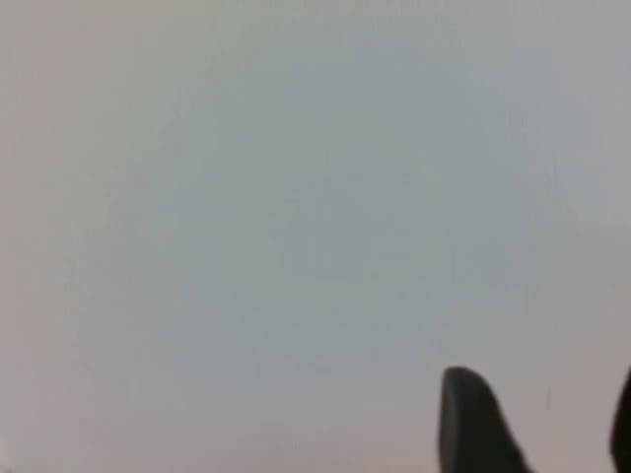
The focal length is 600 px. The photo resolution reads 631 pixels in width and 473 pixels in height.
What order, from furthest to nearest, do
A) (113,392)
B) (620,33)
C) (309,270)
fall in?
(113,392) → (309,270) → (620,33)

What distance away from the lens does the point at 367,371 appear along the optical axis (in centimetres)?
33.9

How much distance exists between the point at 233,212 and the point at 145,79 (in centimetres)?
9.3

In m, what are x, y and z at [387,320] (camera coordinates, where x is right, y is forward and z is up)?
(0.041, 0.326, -0.039)

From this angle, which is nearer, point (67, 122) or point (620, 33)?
point (620, 33)

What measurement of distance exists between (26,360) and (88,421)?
0.231 feet

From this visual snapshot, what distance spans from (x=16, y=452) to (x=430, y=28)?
48.7cm

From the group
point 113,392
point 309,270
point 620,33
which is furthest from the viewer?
point 113,392

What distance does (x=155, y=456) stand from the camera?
45.2cm

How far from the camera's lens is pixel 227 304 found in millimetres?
376

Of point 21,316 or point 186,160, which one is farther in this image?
point 21,316

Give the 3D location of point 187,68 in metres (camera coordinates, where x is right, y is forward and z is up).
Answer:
(-0.070, 0.336, 0.101)

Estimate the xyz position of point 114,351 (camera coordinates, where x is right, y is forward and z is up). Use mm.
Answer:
(-146, 440, -75)

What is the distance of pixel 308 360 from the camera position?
35.7 centimetres

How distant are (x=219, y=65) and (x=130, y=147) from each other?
8.8 cm

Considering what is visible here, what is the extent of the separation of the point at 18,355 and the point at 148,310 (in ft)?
0.49

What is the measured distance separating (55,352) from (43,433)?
8.3 cm

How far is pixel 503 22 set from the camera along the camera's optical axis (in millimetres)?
268

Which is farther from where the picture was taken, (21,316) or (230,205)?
(21,316)

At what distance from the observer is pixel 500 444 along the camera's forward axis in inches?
3.39

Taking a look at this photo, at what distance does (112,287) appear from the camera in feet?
1.39

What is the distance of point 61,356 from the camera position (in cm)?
46.7

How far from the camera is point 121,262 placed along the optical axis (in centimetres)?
41.1
